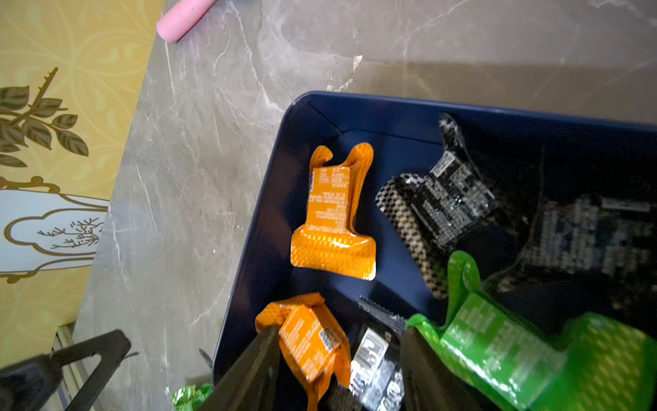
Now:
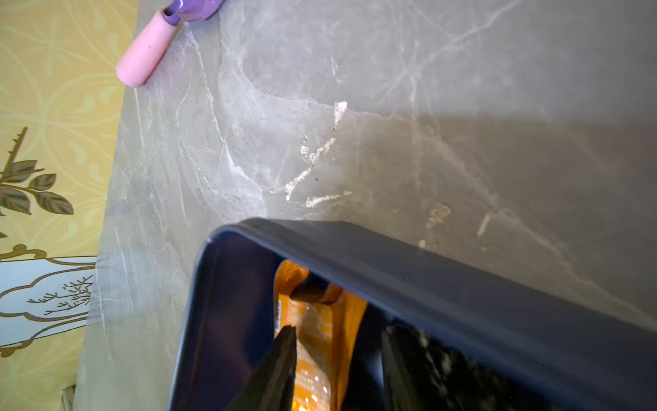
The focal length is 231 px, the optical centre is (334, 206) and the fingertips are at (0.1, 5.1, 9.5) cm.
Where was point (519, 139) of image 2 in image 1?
[459, 74]
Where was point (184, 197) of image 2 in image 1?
[219, 130]
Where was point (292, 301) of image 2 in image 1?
[322, 169]
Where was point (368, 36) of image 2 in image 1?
[379, 14]
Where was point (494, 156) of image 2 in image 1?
[447, 84]
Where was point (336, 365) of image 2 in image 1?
[350, 201]
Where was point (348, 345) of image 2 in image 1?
[357, 194]
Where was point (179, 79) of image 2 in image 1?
[217, 38]
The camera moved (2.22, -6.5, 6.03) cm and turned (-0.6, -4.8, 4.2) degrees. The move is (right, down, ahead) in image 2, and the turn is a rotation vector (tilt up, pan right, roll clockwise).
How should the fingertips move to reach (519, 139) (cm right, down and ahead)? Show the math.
In image 1: (459, 74)
Lens distortion: small, but non-square pixels can throw off triangulation
Depth by eye ~ 8.1 cm
Right of the camera = (x - centre x) * depth / focal length = (519 - 334) * 8.1 / 231 = 6.5 cm
Down from the camera = (y - centre y) * depth / focal length = (139 - 206) * 8.1 / 231 = -2.3 cm
From the fingertips = (right, down, depth) - fingertips = (6.5, -2.3, 8.1) - (0.1, 5.1, 9.5) = (6.4, -7.4, -1.4) cm
Would closing now pinch that exact spot? no
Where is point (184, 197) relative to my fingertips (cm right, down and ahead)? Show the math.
In image 1: (219, 130)
Lens distortion: small, but non-square pixels can throw off triangulation
Depth by eye ~ 20.6 cm
Right of the camera = (x - centre x) * depth / focal length = (184 - 334) * 20.6 / 231 = -13.4 cm
Down from the camera = (y - centre y) * depth / focal length = (197 - 206) * 20.6 / 231 = -0.8 cm
From the fingertips = (right, down, depth) - fingertips = (-13.4, -0.8, 20.6) - (0.1, 5.1, 9.5) = (-13.5, -5.9, 11.1) cm
Would closing now pinch that exact spot? no
